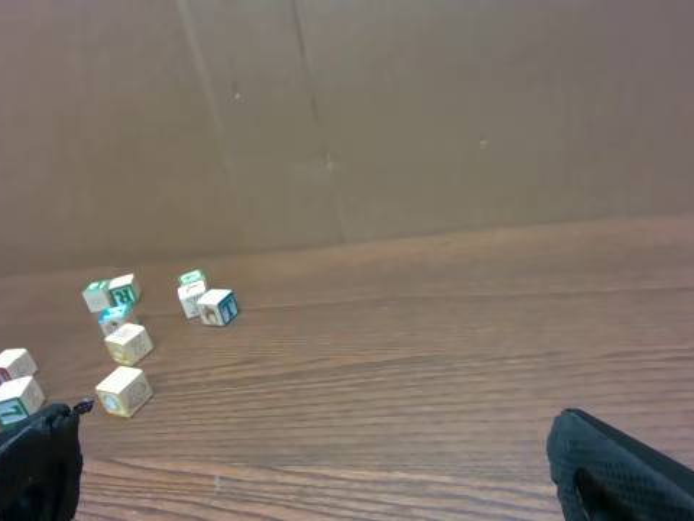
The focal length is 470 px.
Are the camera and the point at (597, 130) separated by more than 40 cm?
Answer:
yes
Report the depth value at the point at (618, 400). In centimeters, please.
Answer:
32.4 cm
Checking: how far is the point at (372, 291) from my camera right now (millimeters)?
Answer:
518 mm
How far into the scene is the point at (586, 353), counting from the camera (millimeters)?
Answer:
368 mm
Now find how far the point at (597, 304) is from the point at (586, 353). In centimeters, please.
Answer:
7.3 cm
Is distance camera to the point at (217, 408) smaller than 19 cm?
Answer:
no
